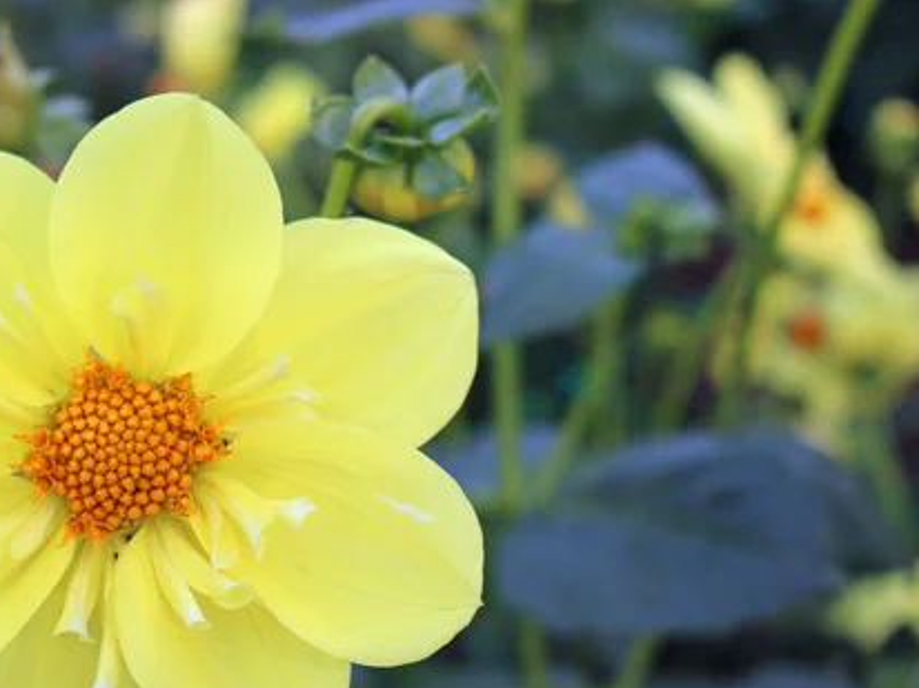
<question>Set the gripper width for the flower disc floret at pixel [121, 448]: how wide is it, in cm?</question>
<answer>2.1 centimeters.</answer>
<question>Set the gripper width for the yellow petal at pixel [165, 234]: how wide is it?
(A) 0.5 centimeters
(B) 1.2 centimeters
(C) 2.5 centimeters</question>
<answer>(C)</answer>
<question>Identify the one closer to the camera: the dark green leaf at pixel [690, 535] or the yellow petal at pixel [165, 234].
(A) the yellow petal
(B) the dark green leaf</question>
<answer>(A)</answer>
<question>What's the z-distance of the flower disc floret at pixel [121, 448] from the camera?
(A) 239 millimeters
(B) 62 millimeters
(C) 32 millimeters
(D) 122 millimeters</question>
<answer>(A)</answer>
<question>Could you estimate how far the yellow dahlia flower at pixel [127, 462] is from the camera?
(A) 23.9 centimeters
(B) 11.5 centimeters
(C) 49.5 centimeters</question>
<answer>(A)</answer>
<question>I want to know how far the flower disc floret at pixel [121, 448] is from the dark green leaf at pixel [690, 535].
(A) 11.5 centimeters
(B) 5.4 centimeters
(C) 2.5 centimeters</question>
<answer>(A)</answer>
